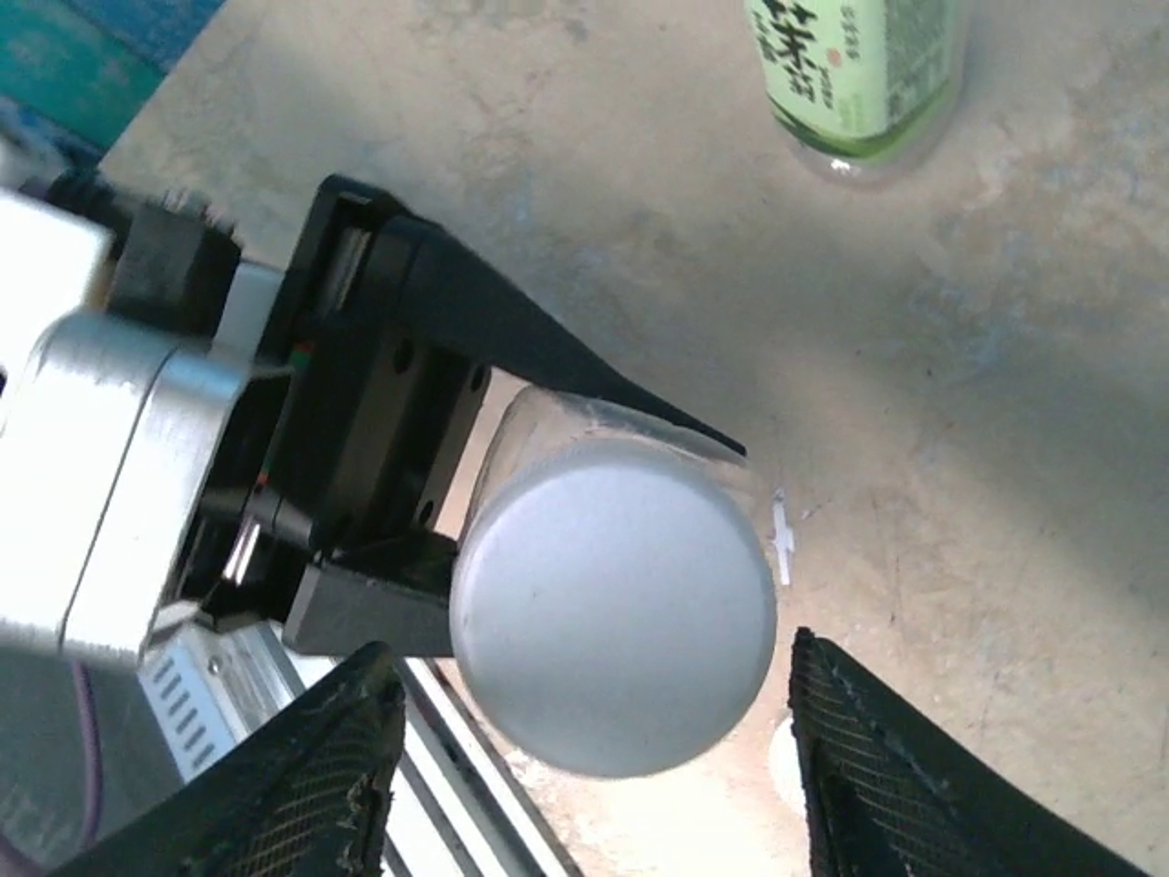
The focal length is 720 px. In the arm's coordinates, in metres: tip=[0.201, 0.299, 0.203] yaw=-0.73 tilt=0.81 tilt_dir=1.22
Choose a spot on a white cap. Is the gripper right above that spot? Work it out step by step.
White cap: at (612, 603)
Spot straight below the gripper: (595, 678)
Gap right in the image ≈ 0.008 m
Gap up in the image ≈ 0.009 m
Image right, in the arm's axes = (cos(yaw), sin(yaw)) = (cos(-0.73), sin(-0.73)) = (0.745, -0.667)
Image up, in the arm's axes = (-sin(yaw), cos(yaw)) = (0.667, 0.745)
Move = gap right · image right + gap up · image up = 0.008 · (0.745, -0.667) + 0.009 · (0.667, 0.745) = (0.012, 0.001) m
New position = tip + move = (0.201, 0.299) + (0.012, 0.001) = (0.213, 0.300) m
Distance to move = √(0.012² + 0.001²) = 0.012 m
Lined up (within 0.02 m)? 0.012 < 0.02, so yes
